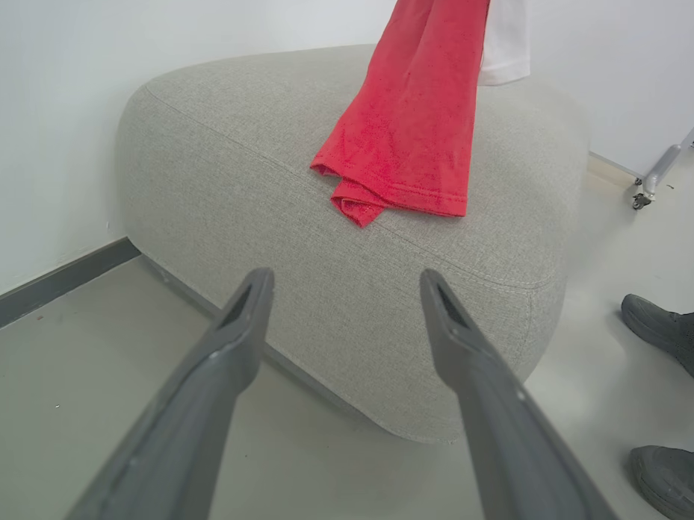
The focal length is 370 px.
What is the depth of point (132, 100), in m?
0.420
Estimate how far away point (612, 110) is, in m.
1.413
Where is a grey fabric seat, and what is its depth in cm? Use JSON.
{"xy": [229, 119], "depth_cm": 38.4}
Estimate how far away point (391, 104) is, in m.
0.359
